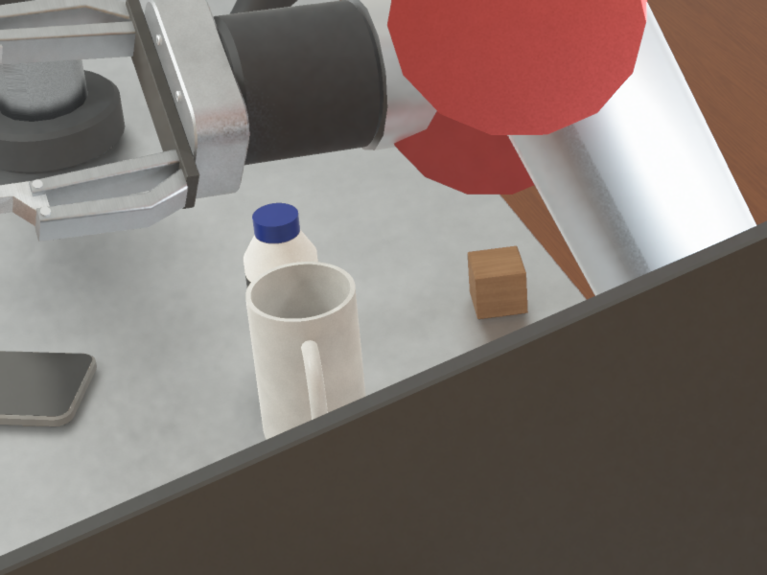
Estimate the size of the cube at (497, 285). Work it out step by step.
True span ≈ 4.7 cm
Opposite edges: (493, 248), (502, 316)
Span in the image = √((502 − 493)² + (316 − 248)²) = 69 px
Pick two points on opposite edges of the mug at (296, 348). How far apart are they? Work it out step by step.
True span ≈ 6.5 cm
Opposite edges: (253, 354), (359, 340)
Span in the image = √((359 − 253)² + (354 − 340)²) = 107 px
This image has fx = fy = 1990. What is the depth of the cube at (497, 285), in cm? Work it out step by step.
Distance = focal length × true span ÷ span in the image = 1990 × 4.7 ÷ 69 = 135.6 cm
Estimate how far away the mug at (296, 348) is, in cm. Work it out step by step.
Distance = focal length × true span ÷ span in the image = 1990 × 6.5 ÷ 107 = 120.9 cm
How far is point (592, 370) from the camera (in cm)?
66.5
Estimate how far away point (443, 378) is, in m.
0.629
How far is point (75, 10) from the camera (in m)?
0.932
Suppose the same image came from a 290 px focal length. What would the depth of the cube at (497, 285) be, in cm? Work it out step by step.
Distance = focal length × true span ÷ span in the image = 290 × 4.7 ÷ 69 = 19.8 cm
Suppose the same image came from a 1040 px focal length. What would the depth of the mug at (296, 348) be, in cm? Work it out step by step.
Distance = focal length × true span ÷ span in the image = 1040 × 6.5 ÷ 107 = 63.2 cm
